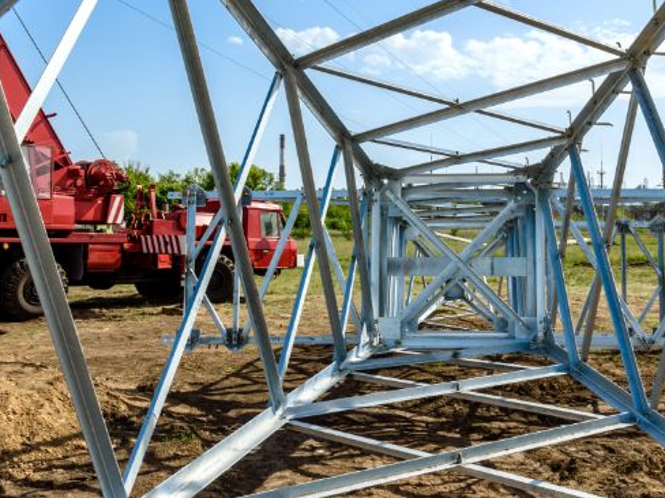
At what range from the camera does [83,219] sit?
15404mm

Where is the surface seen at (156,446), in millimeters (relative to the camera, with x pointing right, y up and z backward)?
(-1372, -1548, -6255)

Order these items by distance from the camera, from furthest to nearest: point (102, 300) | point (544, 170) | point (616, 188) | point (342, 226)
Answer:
point (342, 226) > point (102, 300) > point (544, 170) > point (616, 188)

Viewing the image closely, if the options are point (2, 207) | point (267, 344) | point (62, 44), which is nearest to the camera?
point (62, 44)

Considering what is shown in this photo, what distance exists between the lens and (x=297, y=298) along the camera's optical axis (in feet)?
21.5

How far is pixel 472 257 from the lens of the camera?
8.88m

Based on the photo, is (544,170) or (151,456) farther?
(544,170)

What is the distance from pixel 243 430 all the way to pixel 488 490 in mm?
1617

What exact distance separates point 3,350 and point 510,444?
342 inches

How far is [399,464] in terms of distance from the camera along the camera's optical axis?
4.28 m

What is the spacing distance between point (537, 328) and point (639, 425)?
9.74ft

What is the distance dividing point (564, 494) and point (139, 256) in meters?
13.1

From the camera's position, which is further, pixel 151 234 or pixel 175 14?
pixel 151 234

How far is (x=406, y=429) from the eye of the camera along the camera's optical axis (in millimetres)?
6521

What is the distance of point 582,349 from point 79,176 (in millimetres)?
11564

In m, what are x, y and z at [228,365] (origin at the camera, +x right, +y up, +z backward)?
(-1.29, -1.45, -9.87)

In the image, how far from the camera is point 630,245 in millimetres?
40611

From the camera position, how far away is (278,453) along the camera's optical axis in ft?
19.3

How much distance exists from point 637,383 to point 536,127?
2532 mm

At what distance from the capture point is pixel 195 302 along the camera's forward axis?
4.41 m

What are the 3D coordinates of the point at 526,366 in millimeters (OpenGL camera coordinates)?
(2340, -1416, -9188)

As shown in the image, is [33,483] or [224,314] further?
[224,314]

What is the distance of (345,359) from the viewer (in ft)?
24.6
